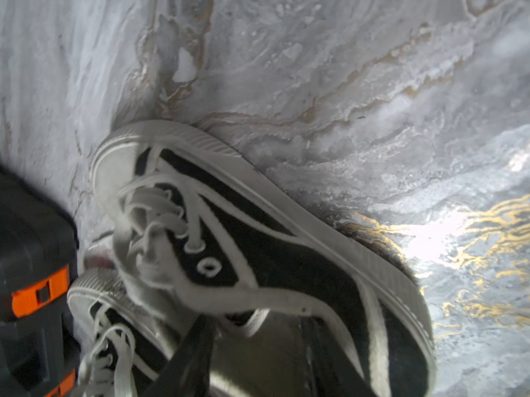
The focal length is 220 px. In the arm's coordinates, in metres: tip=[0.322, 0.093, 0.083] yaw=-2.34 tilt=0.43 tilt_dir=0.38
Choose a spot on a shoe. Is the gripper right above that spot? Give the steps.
Shoe: pixel (130, 342)
Going straight down, the gripper lands at: (301, 240)
Offset right in the image ≈ -0.133 m
Offset up in the image ≈ -0.095 m
Image right, in the arm's axes = (cos(yaw), sin(yaw)) = (cos(-2.34), sin(-2.34)) = (-0.696, -0.718)
Image up, in the arm's axes = (-sin(yaw), cos(yaw)) = (0.718, -0.696)
Move = offset right × image right + offset up × image up = -0.133 × (-0.696, -0.718) + (-0.095) × (0.718, -0.696) = (0.024, 0.162) m
New position = tip + move = (0.322, 0.093) + (0.024, 0.162) = (0.346, 0.255) m
Length of the move = √(0.024² + 0.162²) = 0.164 m
Lined up (within 0.02 m)? 0.164 ≥ 0.02, so no
